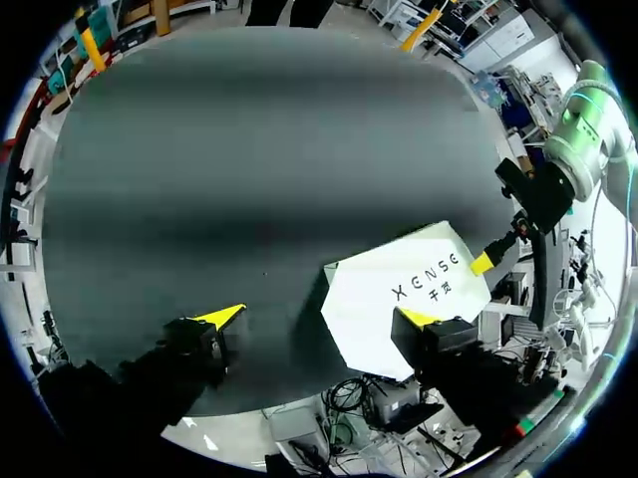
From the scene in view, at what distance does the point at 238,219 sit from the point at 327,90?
10.09 inches

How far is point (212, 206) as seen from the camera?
0.225 m

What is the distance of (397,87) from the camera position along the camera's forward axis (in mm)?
352

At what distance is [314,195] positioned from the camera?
0.264 m

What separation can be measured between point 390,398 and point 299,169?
1094 mm

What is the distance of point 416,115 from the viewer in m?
0.353

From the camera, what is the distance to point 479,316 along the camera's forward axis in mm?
1301

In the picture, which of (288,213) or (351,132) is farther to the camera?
(351,132)

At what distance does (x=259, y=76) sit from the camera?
261 mm

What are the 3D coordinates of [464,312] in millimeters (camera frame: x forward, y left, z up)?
(227, -197, -108)

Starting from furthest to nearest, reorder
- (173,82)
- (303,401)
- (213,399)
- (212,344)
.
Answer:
(303,401)
(173,82)
(213,399)
(212,344)

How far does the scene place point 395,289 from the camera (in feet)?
0.714

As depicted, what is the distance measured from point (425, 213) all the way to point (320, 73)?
0.308 m

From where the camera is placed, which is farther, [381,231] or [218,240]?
[381,231]

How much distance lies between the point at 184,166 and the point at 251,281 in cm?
16.9

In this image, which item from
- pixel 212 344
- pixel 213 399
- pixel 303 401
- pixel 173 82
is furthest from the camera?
pixel 303 401

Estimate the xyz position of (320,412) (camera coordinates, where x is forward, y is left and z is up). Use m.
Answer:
(0.804, 0.002, -0.933)

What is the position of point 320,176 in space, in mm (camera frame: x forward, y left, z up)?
(270, 0, 76)

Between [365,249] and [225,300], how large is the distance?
18.8 centimetres

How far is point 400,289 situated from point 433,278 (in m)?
0.058

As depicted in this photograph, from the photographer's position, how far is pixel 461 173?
37.1cm

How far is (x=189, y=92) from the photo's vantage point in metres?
0.224
